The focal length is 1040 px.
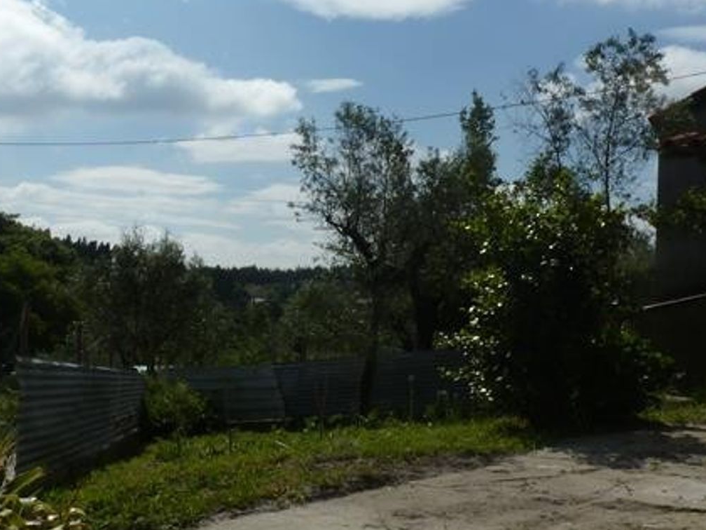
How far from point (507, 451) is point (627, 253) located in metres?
7.70

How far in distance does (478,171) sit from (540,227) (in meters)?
9.49

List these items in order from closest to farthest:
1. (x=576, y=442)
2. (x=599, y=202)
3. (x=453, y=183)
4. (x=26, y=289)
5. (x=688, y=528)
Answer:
(x=688, y=528) → (x=576, y=442) → (x=599, y=202) → (x=453, y=183) → (x=26, y=289)

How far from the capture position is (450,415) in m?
16.3

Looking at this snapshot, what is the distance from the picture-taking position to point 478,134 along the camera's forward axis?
23.5 meters

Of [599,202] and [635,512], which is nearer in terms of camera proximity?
[635,512]

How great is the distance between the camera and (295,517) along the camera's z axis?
7966 millimetres

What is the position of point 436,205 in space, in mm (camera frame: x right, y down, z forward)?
(1759, -1273, 22314)

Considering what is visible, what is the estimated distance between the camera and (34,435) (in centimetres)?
1114

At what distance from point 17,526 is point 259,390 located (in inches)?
639

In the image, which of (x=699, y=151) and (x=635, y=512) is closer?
(x=635, y=512)

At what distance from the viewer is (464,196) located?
22.5m

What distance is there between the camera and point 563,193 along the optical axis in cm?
1388

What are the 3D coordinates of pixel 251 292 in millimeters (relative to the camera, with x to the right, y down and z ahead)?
(-4479, 1213, 45535)

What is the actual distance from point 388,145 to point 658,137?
5375 mm

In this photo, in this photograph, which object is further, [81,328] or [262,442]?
[81,328]

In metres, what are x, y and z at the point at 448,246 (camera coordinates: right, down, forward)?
(2.02, -0.40, 22.51)

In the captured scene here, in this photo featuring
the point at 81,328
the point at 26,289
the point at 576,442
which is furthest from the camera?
the point at 26,289

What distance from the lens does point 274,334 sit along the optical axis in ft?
101

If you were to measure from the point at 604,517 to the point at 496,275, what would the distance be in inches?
240

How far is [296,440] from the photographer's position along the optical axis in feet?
45.0

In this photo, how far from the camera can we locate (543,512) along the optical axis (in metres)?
7.99

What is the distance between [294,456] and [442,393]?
25.5 feet
